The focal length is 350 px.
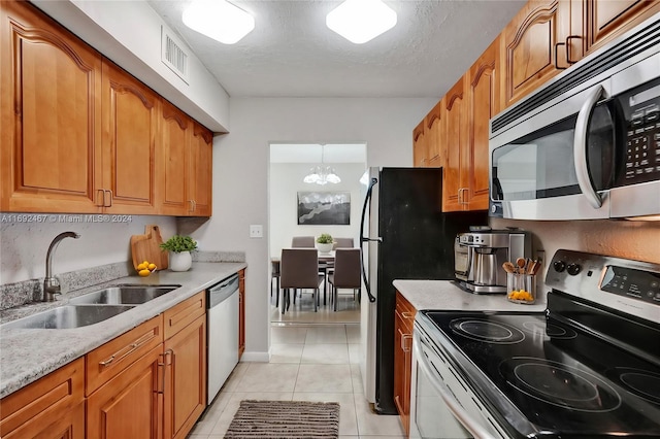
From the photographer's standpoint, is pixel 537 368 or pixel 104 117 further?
pixel 104 117

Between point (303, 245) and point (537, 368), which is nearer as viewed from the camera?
point (537, 368)

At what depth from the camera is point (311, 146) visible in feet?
17.6

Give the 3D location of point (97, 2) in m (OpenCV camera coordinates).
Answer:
(-0.90, -0.84, 1.36)

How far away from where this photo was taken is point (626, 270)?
1.15 m

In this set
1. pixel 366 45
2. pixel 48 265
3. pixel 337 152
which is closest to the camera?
pixel 48 265

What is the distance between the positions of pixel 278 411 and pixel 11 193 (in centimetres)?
190

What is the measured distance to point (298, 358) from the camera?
10.3ft

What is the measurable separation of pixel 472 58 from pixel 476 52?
80mm

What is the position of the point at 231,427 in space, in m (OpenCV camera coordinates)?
(-0.60, 1.26, 2.11)

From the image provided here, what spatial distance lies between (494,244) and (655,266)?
0.76 meters

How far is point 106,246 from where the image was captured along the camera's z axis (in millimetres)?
2215

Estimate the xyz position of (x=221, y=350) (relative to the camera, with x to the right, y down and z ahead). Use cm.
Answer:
(-76, 92, 244)

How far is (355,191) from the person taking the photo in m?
6.66

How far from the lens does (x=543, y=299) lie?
5.54 ft

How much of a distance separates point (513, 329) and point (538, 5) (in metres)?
1.18

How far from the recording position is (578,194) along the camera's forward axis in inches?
37.6

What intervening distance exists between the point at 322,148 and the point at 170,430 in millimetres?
4419

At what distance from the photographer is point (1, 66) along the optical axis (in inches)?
44.6

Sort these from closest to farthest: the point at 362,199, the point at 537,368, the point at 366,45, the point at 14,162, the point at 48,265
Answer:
the point at 537,368
the point at 14,162
the point at 48,265
the point at 366,45
the point at 362,199

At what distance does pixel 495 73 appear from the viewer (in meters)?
1.58

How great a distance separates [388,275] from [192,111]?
1.81 m

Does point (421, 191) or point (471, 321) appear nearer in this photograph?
point (471, 321)
